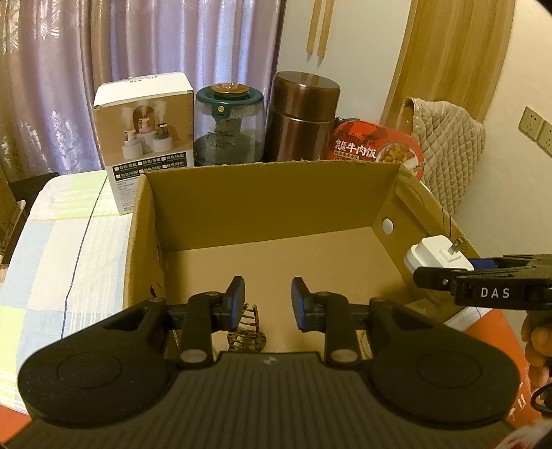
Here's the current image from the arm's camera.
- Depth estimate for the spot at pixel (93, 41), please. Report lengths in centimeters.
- It's roughly 69.7 centimeters from the lens.
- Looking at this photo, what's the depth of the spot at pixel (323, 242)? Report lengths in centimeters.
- About 36.7 centimeters from the camera.
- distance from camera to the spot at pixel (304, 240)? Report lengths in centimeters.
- Depth: 36.5 centimeters.
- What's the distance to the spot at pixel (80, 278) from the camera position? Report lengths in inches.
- Around 10.5 inches.
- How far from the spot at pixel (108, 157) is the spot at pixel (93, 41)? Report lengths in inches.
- Somewhere around 37.4 inches.
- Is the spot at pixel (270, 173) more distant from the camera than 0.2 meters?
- Yes
